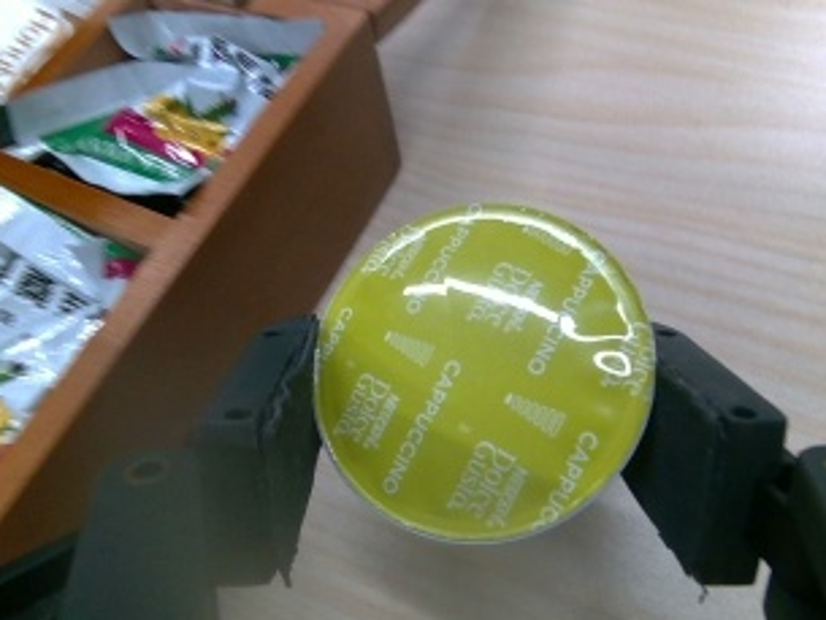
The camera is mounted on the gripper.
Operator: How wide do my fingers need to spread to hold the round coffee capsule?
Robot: ~4.6 cm.
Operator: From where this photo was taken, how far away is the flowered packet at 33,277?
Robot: ~12.0 cm.
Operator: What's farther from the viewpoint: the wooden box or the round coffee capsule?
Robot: The wooden box.
